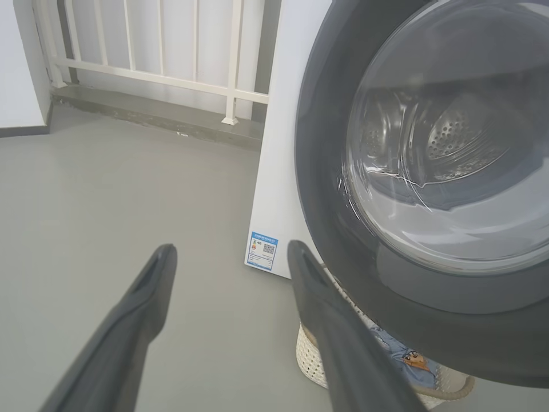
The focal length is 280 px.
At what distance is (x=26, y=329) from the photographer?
505 millimetres

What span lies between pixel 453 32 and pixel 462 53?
3.6 cm

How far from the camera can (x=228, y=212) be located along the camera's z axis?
94.3cm

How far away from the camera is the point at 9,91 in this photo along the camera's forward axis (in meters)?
0.99

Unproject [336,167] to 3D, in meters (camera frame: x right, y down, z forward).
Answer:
(0.108, -0.068, 0.521)

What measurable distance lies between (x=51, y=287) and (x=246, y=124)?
1.06 meters

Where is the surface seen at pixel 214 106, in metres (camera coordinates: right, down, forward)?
(-0.313, -0.519, 1.443)

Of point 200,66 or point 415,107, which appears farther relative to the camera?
point 200,66

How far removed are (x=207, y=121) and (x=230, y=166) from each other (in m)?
0.36

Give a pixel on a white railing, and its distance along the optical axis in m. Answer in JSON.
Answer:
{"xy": [160, 56], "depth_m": 1.290}

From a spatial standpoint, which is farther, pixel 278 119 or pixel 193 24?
pixel 193 24

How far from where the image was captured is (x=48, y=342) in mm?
499

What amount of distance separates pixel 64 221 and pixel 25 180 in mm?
320

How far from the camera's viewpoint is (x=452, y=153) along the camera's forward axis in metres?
0.52

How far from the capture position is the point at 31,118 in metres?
1.08

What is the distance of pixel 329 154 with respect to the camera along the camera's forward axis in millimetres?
510

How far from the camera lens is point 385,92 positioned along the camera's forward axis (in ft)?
1.57
